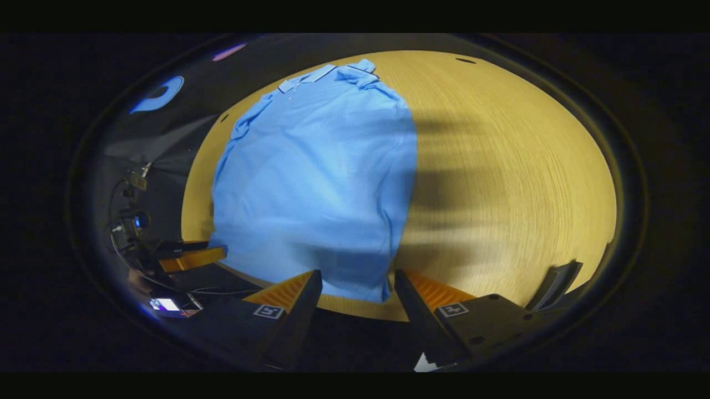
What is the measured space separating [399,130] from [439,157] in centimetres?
6.1

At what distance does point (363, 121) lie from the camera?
7.55 inches

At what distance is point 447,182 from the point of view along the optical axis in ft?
0.499

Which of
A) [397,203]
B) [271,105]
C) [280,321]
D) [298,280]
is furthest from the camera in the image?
[271,105]

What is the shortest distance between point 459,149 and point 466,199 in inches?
2.61

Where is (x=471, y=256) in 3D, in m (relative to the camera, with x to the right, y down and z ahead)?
(0.121, 0.052, 0.136)

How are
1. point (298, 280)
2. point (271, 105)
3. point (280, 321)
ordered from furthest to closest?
point (271, 105)
point (298, 280)
point (280, 321)

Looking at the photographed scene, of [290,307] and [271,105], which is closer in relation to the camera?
[290,307]

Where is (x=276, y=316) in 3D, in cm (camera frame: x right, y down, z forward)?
(-4.2, 6.3, 6.3)

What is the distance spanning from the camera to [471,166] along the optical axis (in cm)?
14.2

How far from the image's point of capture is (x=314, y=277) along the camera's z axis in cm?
14.0

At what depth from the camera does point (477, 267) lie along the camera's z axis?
13.1 centimetres

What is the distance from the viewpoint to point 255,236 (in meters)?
0.236

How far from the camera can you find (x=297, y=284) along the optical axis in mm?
118

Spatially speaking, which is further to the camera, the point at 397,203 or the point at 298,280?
the point at 397,203

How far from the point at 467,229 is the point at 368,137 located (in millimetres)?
166

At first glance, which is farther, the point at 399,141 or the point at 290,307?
the point at 399,141

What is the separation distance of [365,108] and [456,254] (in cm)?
24.0

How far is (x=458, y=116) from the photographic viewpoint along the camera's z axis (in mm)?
146

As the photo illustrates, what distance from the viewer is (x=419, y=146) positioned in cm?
16.5

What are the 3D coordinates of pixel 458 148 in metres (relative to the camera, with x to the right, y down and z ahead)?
(0.117, -0.082, 0.147)

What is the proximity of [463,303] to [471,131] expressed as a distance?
0.207 m

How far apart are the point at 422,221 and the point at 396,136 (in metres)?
0.115
